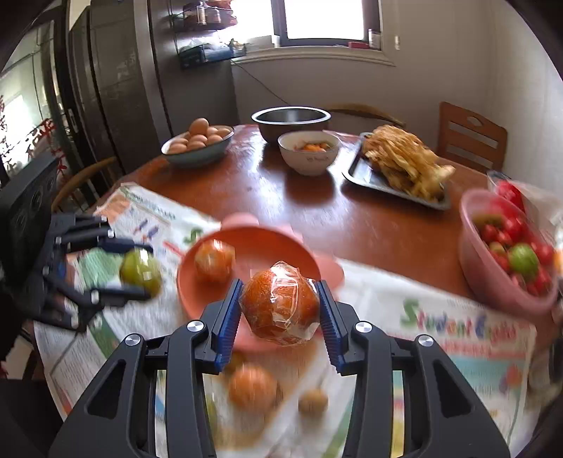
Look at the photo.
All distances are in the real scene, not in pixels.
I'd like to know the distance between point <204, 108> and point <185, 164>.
Looks like 0.704 m.
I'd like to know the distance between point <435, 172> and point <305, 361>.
Looks like 0.358 m.
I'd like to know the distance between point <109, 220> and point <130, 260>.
Looks like 0.289 m.
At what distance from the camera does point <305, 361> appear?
0.164 m, roughly.
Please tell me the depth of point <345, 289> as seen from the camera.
0.213 m, roughly.
